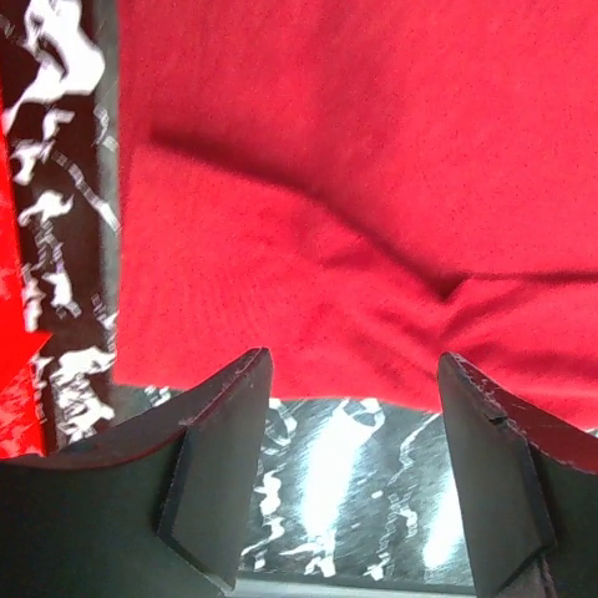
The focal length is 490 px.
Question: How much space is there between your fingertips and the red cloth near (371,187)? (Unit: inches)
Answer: About 3.5 inches

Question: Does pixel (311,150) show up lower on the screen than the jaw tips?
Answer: No

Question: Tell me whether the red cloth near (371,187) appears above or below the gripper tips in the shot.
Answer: Above

